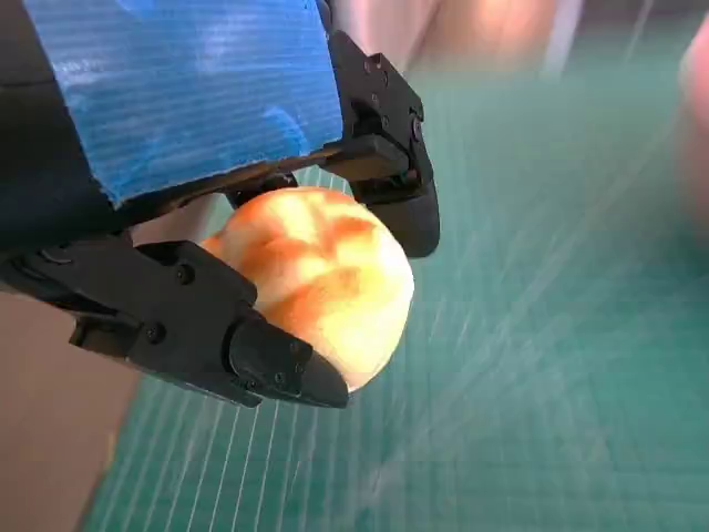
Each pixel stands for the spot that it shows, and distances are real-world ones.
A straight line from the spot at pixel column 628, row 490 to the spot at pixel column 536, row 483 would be 37 millimetres long.
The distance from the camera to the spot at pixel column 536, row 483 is 188 millimetres.
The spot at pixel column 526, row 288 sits 263 millimetres from the camera.
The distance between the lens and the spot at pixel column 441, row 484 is 192 millimetres.
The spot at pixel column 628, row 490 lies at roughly 183 millimetres from the camera.
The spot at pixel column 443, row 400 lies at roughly 219 millimetres from the camera.
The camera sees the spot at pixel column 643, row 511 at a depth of 177 millimetres.
